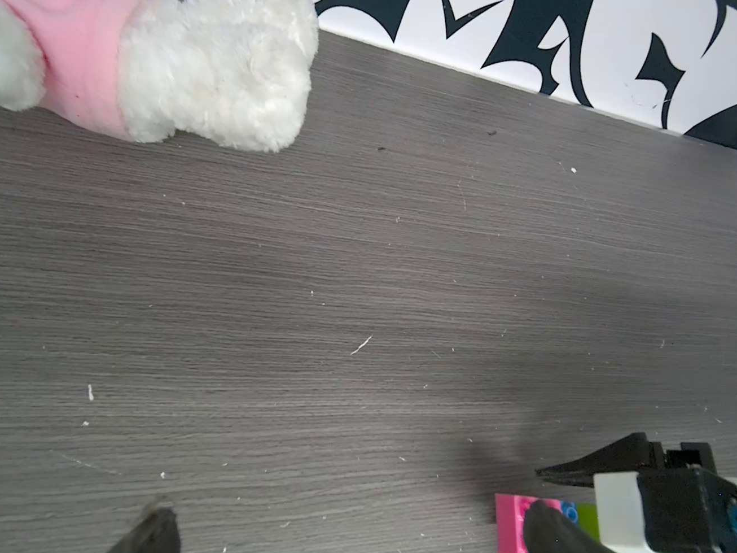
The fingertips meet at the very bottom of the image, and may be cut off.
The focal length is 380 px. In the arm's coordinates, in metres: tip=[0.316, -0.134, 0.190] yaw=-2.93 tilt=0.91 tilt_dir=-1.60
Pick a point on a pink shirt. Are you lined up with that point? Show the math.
Pink shirt: at (75, 22)
Where the gripper would land if lowered vertically: (269, 507)
Gap right in the picture ≈ -0.143 m
Gap up in the picture ≈ 0.242 m
Picture right, in the arm's axes = (cos(yaw), sin(yaw)) = (cos(-2.93), sin(-2.93)) = (-0.978, -0.210)
Picture up, in the arm's axes = (-sin(yaw), cos(yaw)) = (0.210, -0.978)
Move = gap right × picture right + gap up × picture up = -0.143 × (-0.978, -0.210) + 0.242 × (0.210, -0.978) = (0.191, -0.207) m
Goal = tip + move = (0.316, -0.134) + (0.191, -0.207) = (0.507, -0.341) m
Distance to move = √(0.191² + (-0.207)²) = 0.282 m
Lined up (within 0.02 m)? 0.282 ≥ 0.02, so no
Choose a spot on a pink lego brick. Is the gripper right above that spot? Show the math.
Pink lego brick: at (512, 506)
Where the gripper would land if lowered vertically: (269, 507)
Gap right in the picture ≈ 0.167 m
Gap up in the picture ≈ -0.001 m
Picture right, in the arm's axes = (cos(yaw), sin(yaw)) = (cos(-2.93), sin(-2.93)) = (-0.978, -0.210)
Picture up, in the arm's axes = (-sin(yaw), cos(yaw)) = (0.210, -0.978)
Move = gap right × picture right + gap up × picture up = 0.167 × (-0.978, -0.210) + (-0.001) × (0.210, -0.978) = (-0.164, -0.034) m
Goal = tip + move = (0.316, -0.134) + (-0.164, -0.034) = (0.152, -0.168) m
Distance to move = √((-0.164)² + (-0.034)²) = 0.167 m
Lined up (within 0.02 m)? 0.167 ≥ 0.02, so no
